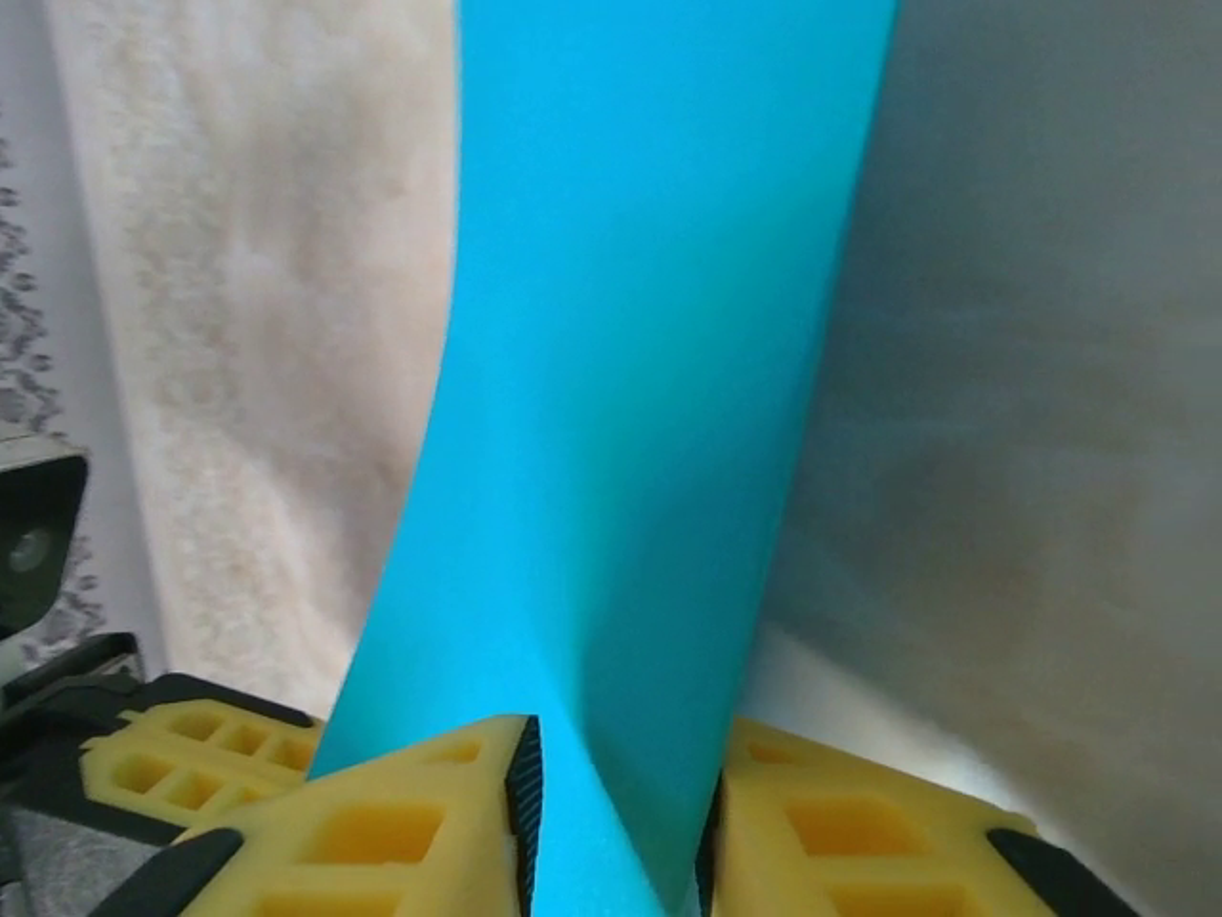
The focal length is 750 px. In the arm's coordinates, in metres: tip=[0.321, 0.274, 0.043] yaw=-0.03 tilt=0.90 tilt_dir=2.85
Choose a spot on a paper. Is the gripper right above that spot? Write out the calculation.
Paper: at (631, 383)
Going straight down, the gripper lands at: (780, 667)
Gap right in the image ≈ -0.021 m
Gap up in the image ≈ 0.041 m
Image right, in the arm's axes = (cos(yaw), sin(yaw)) = (cos(-0.03), sin(-0.03)) = (1.000, -0.030)
Image up, in the arm's axes = (-sin(yaw), cos(yaw)) = (0.030, 1.000)
Move = gap right · image right + gap up · image up = -0.021 · (1.000, -0.030) + 0.041 · (0.030, 1.000) = (-0.020, 0.042) m
New position = tip + move = (0.321, 0.274) + (-0.020, 0.042) = (0.301, 0.316) m
Distance to move = √((-0.020)² + 0.042²) = 0.047 m
Lined up (within 0.02 m)? 0.047 ≥ 0.02, so no
